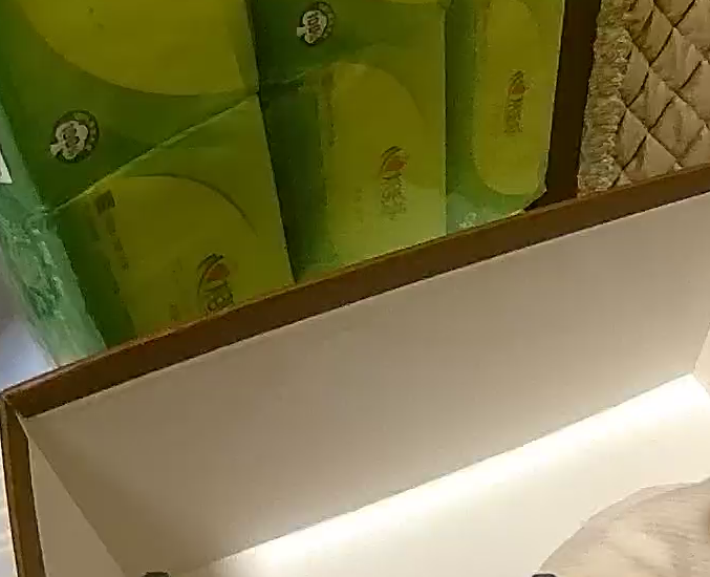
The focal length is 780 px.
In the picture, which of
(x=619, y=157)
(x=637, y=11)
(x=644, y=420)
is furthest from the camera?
(x=619, y=157)

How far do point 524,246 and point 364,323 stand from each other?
50 millimetres

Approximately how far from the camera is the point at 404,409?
0.242 m

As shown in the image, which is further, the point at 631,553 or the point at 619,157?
the point at 619,157

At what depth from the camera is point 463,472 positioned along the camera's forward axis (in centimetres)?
28.4

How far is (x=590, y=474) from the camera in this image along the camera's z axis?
282mm

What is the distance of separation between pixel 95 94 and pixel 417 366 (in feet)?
0.391

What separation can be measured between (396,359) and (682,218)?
0.335ft

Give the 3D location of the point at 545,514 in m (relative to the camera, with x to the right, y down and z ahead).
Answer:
(0.070, 0.081, 0.271)

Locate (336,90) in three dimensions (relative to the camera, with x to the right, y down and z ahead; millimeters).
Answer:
(-6, -67, 258)

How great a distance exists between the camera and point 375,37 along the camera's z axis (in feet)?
0.842

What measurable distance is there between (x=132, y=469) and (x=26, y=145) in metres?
0.093

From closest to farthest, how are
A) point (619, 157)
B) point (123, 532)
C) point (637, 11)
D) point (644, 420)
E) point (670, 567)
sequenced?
point (670, 567) < point (123, 532) < point (644, 420) < point (637, 11) < point (619, 157)

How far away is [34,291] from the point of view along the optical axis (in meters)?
0.245

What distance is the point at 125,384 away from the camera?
186 mm

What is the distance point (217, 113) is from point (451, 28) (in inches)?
4.05

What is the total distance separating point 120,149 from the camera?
0.687 ft

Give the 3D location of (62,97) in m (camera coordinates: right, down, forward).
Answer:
(-0.075, -0.051, 0.189)

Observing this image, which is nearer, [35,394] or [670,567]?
[35,394]

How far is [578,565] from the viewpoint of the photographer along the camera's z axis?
22.3 centimetres

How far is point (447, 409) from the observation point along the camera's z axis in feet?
0.822

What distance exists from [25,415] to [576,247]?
0.518 ft

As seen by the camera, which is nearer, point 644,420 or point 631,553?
point 631,553
